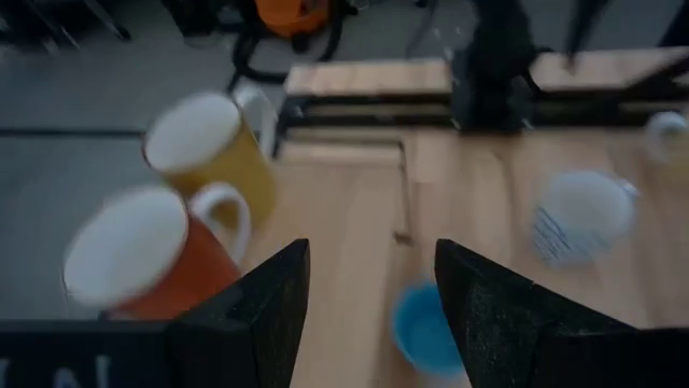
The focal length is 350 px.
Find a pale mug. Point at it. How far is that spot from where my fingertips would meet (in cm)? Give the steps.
Where the fingertips would meet: at (379, 258), depth: about 11.0 cm
Pale mug: at (585, 209), depth: about 35.8 cm
Forward = object depth - fingertip depth = 35.8 - 11.0 = 24.8 cm
Right of the fingertips: about 23.6 cm
Down from the fingertips: about -0.7 cm
Distance = sqrt(forward^2 + right^2 + down^2) = sqrt(24.8^2 + 23.6^2 + (-0.7)^2) = 34.2 cm
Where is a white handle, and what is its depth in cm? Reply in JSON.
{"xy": [219, 193], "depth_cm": 27.3}
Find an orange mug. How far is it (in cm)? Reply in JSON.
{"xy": [149, 264], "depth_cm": 22.7}
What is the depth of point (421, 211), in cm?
50.7
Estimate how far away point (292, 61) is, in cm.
216.6
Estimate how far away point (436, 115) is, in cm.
59.5
